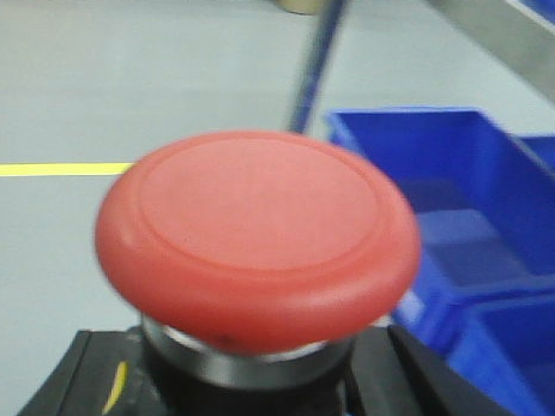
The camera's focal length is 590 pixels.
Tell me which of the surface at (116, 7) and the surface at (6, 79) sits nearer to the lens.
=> The surface at (6, 79)
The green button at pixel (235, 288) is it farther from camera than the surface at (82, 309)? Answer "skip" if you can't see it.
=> skip
